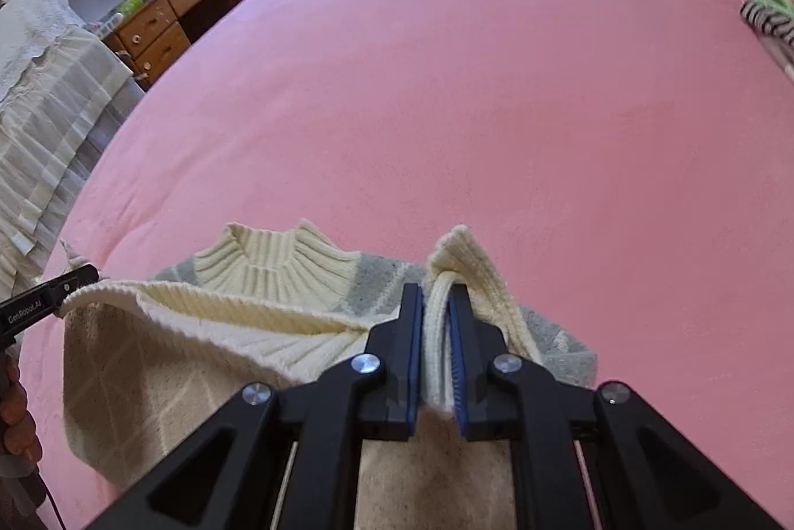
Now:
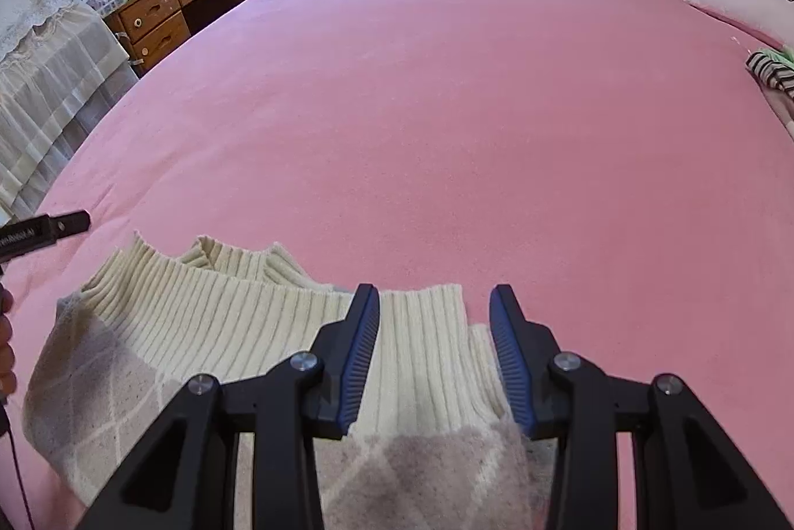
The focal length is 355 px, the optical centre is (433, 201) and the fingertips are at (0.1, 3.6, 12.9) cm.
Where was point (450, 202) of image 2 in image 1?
[463, 166]
